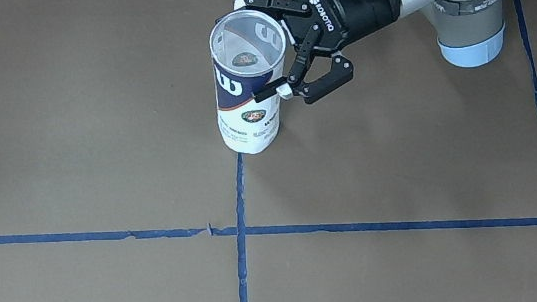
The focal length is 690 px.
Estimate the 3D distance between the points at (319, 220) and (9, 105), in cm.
42.4
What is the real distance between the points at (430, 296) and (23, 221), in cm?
49.2
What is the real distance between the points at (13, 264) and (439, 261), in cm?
50.5
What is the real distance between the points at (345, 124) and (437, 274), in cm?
22.1
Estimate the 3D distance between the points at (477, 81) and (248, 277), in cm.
40.5
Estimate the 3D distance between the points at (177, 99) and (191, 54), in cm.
7.0
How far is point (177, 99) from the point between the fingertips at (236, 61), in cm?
20.7
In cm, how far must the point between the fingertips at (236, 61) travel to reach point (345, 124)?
22.5
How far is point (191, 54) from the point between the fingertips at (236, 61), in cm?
22.9
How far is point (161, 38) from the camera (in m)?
0.94
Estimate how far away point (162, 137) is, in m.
0.88
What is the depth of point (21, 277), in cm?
80.3
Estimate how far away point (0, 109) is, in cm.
88.5
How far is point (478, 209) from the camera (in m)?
0.85
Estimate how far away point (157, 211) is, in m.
0.84
